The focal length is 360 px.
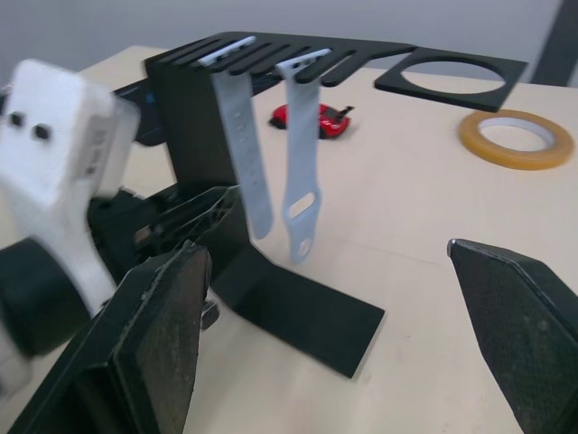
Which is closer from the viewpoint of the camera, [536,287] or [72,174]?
[536,287]

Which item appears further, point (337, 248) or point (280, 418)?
point (337, 248)

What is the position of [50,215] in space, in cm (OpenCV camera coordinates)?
(-7.9, 0.0, 11.7)

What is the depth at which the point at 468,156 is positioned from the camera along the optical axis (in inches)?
14.99

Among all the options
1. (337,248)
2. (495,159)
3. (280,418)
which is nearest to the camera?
(280,418)

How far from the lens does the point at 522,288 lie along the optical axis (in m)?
0.07

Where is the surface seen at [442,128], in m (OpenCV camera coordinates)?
(0.185, -0.105, 0.427)

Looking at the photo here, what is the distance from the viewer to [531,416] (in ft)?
0.22

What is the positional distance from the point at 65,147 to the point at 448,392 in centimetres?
22.4

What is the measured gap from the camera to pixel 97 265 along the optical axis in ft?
0.44

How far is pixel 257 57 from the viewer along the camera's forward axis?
5.39 inches

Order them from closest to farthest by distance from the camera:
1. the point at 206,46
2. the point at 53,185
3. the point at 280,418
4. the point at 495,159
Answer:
1. the point at 53,185
2. the point at 206,46
3. the point at 280,418
4. the point at 495,159

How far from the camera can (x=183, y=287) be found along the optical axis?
77 mm

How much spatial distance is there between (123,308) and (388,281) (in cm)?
23.0

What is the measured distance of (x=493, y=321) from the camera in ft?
0.26

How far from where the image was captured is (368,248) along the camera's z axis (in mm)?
292

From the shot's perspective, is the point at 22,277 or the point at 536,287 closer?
the point at 536,287

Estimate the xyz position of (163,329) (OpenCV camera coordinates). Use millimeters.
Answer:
(-23, 21, 65)

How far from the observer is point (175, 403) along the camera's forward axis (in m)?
0.07

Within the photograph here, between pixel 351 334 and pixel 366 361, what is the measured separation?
0.064ft

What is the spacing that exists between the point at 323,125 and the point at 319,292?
0.748 ft

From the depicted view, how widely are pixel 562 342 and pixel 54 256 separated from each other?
153mm
